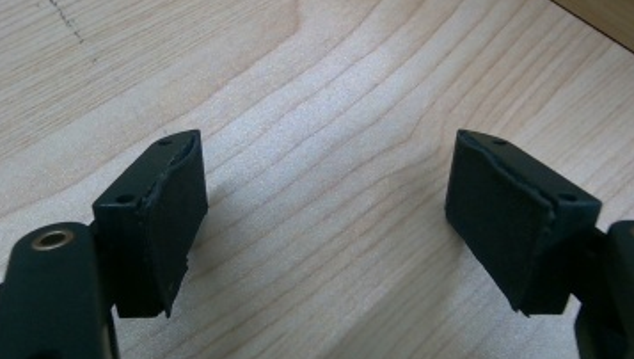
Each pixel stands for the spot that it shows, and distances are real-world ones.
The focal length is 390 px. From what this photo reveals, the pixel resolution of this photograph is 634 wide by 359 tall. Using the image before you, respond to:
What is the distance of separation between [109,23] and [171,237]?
0.310ft

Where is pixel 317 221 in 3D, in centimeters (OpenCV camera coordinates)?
(0.0, 1.1, 10.3)

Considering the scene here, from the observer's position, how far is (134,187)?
0.066 meters

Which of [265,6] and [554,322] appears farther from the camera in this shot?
[265,6]

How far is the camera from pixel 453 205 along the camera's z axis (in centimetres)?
10.1

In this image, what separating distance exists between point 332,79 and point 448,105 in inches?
1.45

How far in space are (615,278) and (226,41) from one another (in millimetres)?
117

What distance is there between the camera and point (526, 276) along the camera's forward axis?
0.213ft

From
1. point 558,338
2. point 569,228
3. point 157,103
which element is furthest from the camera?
point 157,103

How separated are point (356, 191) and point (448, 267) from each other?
3.0 centimetres

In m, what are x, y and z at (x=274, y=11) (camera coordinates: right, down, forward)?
(-0.015, -0.059, 0.133)

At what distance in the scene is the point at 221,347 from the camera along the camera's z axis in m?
0.089

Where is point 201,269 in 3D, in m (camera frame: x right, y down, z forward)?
(-0.029, 0.022, 0.096)

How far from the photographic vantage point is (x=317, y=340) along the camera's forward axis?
0.091 m

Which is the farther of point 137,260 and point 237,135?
point 237,135

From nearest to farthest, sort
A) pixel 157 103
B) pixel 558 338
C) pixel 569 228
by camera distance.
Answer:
1. pixel 569 228
2. pixel 558 338
3. pixel 157 103

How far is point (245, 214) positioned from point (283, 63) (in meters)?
0.052

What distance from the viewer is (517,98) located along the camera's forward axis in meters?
0.123

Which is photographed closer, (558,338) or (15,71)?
(558,338)

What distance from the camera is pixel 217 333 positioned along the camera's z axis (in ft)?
0.296

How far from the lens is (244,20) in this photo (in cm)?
13.0

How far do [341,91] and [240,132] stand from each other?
34 mm

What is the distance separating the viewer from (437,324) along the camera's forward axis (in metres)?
0.094
